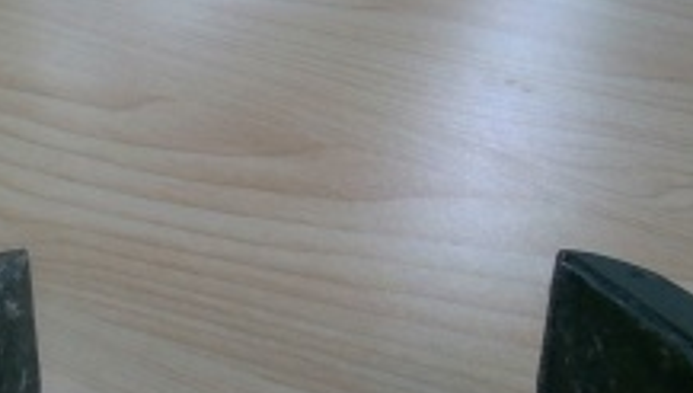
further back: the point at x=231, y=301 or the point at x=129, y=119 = The point at x=129, y=119
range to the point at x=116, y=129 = 0.193 metres
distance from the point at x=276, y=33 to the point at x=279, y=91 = 0.038 metres
